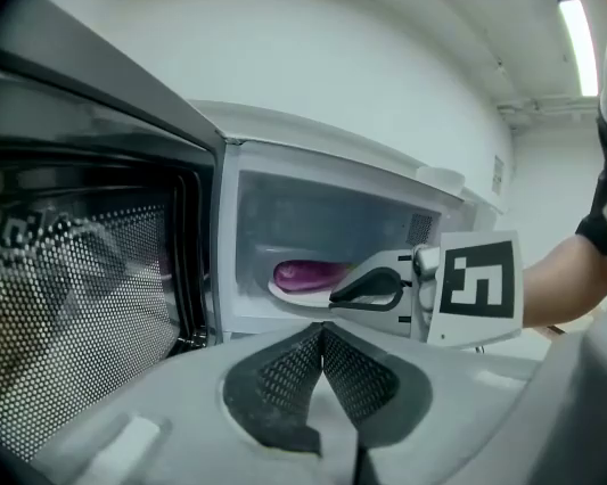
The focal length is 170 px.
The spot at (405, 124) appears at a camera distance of 113 cm.
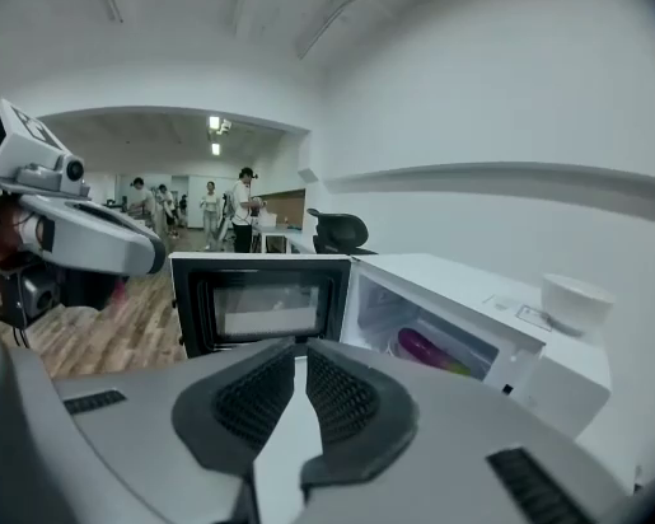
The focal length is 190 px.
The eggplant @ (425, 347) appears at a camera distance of 39 cm.
